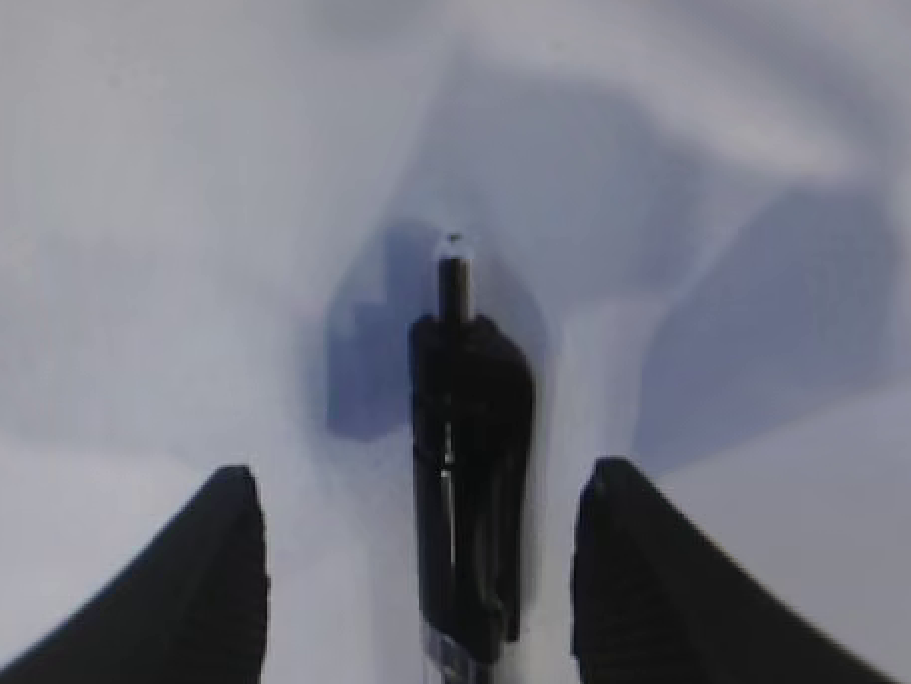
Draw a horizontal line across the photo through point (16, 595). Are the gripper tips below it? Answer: no
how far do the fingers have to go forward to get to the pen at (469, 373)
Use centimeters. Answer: 0.5 cm
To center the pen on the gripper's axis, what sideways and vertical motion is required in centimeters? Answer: 0.7 cm to the right; 1.3 cm up
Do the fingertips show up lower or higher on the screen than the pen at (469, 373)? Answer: lower
